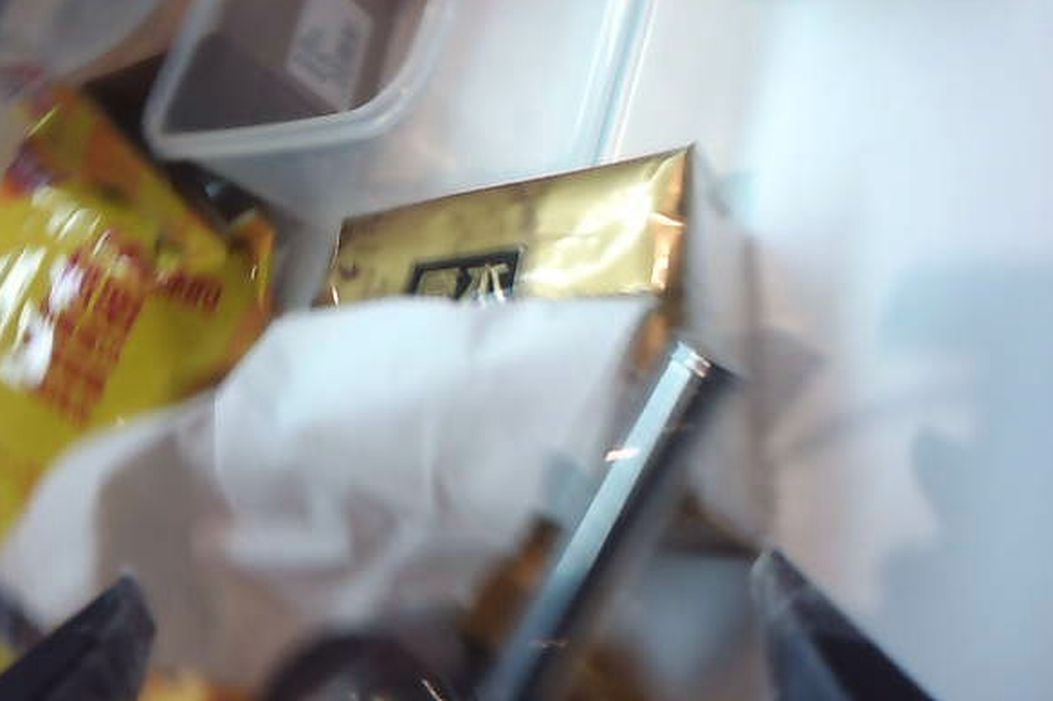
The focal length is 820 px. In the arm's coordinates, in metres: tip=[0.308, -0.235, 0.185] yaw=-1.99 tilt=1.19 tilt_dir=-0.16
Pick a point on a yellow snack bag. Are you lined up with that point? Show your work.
Yellow snack bag: at (100, 303)
Where the gripper would land if it went straight down: below the image
Offset right in the image ≈ -0.159 m
Offset up in the image ≈ 0.106 m
Image right, in the arm's axes = (cos(yaw), sin(yaw)) = (cos(-1.99), sin(-1.99)) = (-0.407, -0.913)
Image up, in the arm's axes = (-sin(yaw), cos(yaw)) = (0.913, -0.407)
Move = offset right × image right + offset up × image up = -0.159 × (-0.407, -0.913) + 0.106 × (0.913, -0.407) = (0.161, 0.102) m
New position = tip + move = (0.308, -0.235) + (0.161, 0.102) = (0.469, -0.133) m
Length of the move = √(0.161² + 0.102²) = 0.191 m
Lined up (within 0.02 m)? 0.191 ≥ 0.02, so no
